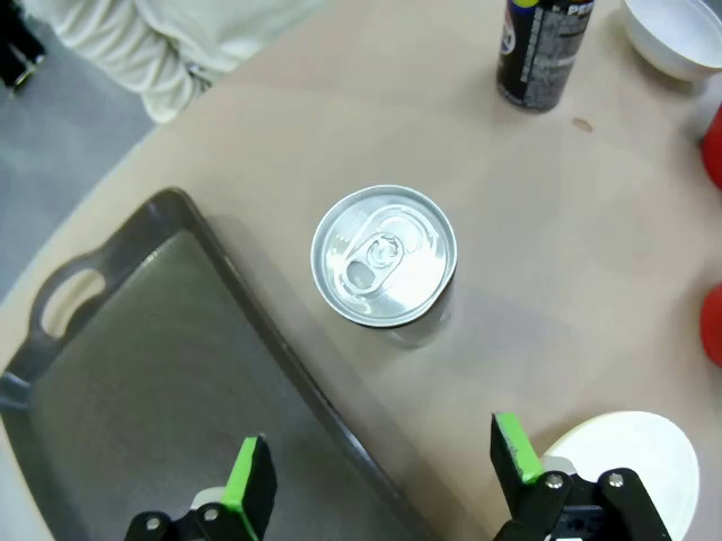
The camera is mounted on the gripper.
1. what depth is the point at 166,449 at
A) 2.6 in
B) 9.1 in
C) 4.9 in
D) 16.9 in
B
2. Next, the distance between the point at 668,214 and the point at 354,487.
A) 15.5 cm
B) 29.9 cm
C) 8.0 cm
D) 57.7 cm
B
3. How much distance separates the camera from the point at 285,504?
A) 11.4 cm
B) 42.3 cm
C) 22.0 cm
C
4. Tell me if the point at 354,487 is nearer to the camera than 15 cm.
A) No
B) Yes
A
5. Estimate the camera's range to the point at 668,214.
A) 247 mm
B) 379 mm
A
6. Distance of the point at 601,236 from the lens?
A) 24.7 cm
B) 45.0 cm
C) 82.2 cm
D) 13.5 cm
A
